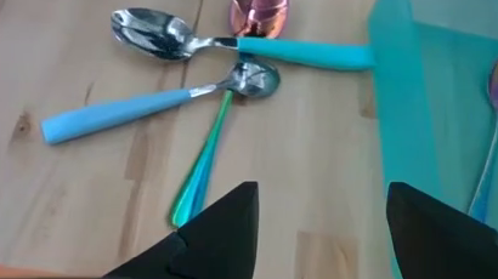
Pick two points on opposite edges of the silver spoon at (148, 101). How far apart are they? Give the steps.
Real span ≈ 15.3 cm
Edge pixels: (41, 126), (277, 73)
Span in the image = √((277 − 41)² + (126 − 73)²) = 242 px
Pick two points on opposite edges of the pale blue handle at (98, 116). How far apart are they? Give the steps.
Real span ≈ 8.6 cm
Edge pixels: (42, 133), (186, 90)
Span in the image = √((186 − 42)² + (133 − 90)²) = 150 px
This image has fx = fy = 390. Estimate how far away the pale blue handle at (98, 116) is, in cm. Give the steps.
Distance from the camera = focal length × real span ÷ span in the image = 390 × 8.6 ÷ 150 = 22.4 cm
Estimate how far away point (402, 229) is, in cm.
9.4
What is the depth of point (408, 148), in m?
0.256
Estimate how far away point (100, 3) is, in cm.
27.2
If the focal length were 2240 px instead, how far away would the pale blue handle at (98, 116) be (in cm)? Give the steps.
Distance from the camera = focal length × real span ÷ span in the image = 2240 × 8.6 ÷ 150 = 128.4 cm
